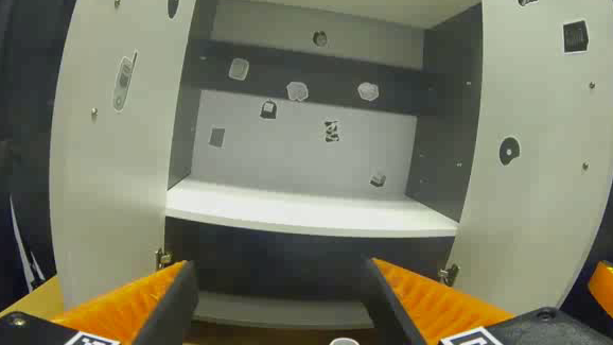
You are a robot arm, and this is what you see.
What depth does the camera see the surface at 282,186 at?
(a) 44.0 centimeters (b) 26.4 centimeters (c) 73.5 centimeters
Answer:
(c)
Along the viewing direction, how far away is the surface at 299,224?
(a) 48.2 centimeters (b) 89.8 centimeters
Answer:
(a)
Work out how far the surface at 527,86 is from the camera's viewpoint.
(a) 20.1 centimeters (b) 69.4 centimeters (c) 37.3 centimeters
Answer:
(c)
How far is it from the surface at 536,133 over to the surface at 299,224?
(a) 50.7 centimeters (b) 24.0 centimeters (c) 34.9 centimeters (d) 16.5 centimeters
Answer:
(c)
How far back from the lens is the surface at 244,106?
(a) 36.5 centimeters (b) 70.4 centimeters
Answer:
(b)
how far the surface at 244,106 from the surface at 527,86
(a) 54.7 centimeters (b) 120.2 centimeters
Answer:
(a)
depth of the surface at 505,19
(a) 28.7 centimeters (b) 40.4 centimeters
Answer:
(b)
